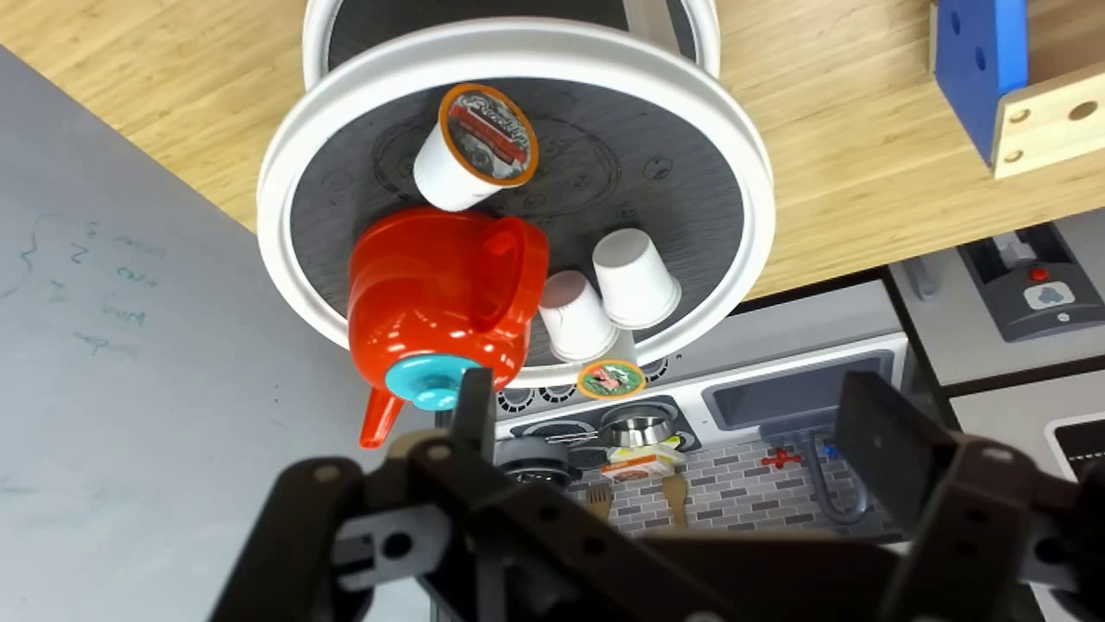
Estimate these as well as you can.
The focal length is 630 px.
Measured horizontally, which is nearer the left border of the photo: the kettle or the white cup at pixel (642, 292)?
the kettle
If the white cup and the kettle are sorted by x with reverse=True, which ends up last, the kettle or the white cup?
the kettle
